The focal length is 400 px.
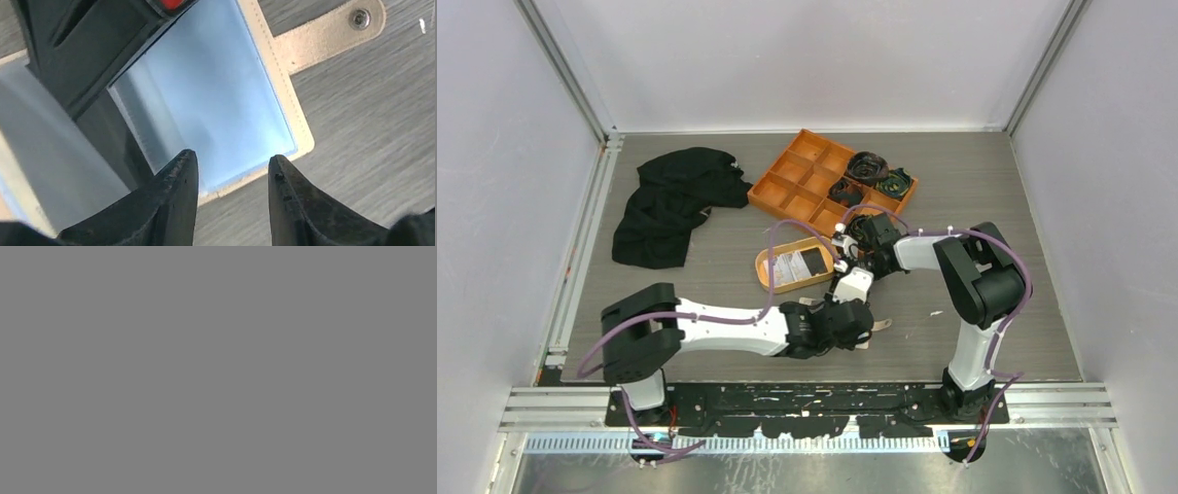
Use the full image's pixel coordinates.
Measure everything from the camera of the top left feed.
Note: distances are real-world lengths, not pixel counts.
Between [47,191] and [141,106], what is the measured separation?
2.42 inches

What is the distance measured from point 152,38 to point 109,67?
2.2cm

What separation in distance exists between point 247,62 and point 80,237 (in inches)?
5.50

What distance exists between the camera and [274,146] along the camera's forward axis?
204 millimetres

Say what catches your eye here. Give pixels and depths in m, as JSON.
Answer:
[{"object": "beige card holder", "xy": [320, 34], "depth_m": 0.193}, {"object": "light-blue card", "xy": [212, 89], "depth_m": 0.199}]

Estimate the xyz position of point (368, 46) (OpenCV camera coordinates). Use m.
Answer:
(0.082, -0.041, 0.208)

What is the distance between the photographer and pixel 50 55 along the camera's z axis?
0.476ft

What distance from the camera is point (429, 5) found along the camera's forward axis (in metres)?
0.210

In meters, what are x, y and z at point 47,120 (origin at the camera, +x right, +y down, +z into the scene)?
(-0.081, -0.001, 0.192)

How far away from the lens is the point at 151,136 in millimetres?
199

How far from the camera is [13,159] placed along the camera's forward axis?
19.1cm

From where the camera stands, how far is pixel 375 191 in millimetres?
217

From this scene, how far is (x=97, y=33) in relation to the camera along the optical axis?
5.28 inches

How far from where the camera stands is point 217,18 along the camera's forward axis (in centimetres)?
19.3

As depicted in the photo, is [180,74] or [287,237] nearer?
[287,237]

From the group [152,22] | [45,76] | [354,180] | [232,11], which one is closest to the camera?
[152,22]

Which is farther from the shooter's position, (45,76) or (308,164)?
(308,164)

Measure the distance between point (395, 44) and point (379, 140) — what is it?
5.3 cm
